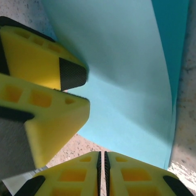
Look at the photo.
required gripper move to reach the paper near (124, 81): 1 cm to the right, 4 cm up, 3 cm forward.
